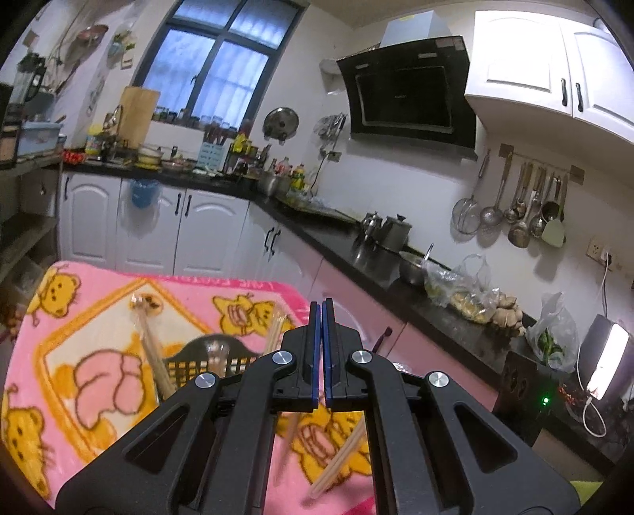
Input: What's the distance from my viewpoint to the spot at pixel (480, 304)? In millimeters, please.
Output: roughly 552 mm
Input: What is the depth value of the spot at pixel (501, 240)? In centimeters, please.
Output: roughly 81.0 cm
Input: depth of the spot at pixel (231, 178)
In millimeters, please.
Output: roughly 1657 mm
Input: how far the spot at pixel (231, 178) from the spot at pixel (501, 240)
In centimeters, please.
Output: roughly 170.3 cm
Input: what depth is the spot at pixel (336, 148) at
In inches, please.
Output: roughly 68.7 in
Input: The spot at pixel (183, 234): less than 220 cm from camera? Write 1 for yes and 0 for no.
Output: 1
